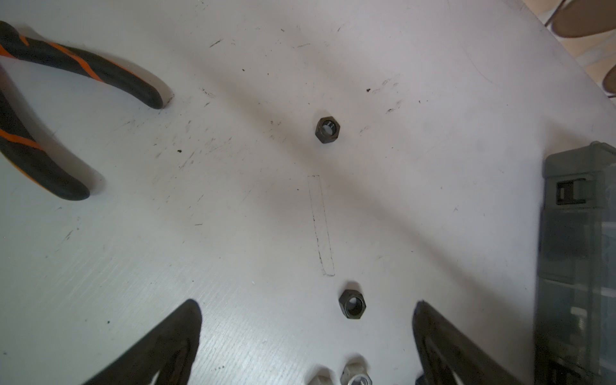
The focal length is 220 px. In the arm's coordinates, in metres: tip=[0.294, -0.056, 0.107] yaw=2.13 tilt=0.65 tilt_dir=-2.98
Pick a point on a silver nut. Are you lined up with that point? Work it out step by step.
Silver nut: pixel (356, 371)
Spot straight below the gripper: (273, 270)
Gap right in the image ~ 0.073 m
Gap up in the image ~ -0.083 m
Image right, in the arm's axes = (cos(yaw), sin(yaw)) = (cos(2.13), sin(2.13)) = (-0.531, 0.848)
Image up, in the arm's axes = (-sin(yaw), cos(yaw)) = (-0.848, -0.531)
Move = gap right * image right + gap up * image up = 0.073 * (-0.531, 0.848) + (-0.083) * (-0.848, -0.531) = (0.032, 0.106) m
Goal = tip + move = (0.294, -0.056) + (0.032, 0.106) = (0.326, 0.050) m
Length of the move = sqrt(0.032**2 + 0.106**2) = 0.111 m
Lined up (within 0.02 m)? 0.111 >= 0.02, so no
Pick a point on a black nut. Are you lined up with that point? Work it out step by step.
Black nut: pixel (351, 301)
Spot straight below the gripper: (273, 270)
Gap right in the image ~ 0.071 m
Gap up in the image ~ -0.029 m
Image right, in the arm's axes = (cos(yaw), sin(yaw)) = (cos(2.13), sin(2.13)) = (-0.531, 0.848)
Image up, in the arm's axes = (-sin(yaw), cos(yaw)) = (-0.848, -0.531)
Move = gap right * image right + gap up * image up = 0.071 * (-0.531, 0.848) + (-0.029) * (-0.848, -0.531) = (-0.013, 0.076) m
Goal = tip + move = (0.294, -0.056) + (-0.013, 0.076) = (0.281, 0.020) m
Length of the move = sqrt((-0.013)**2 + 0.076**2) = 0.077 m
Lined up (within 0.02 m)? 0.077 >= 0.02, so no
